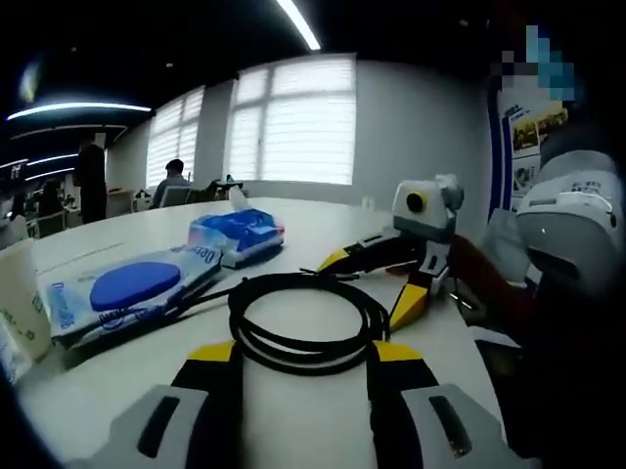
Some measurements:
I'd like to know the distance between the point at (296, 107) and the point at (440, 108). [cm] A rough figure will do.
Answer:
178cm.
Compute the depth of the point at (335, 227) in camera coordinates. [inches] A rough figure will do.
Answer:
23in.
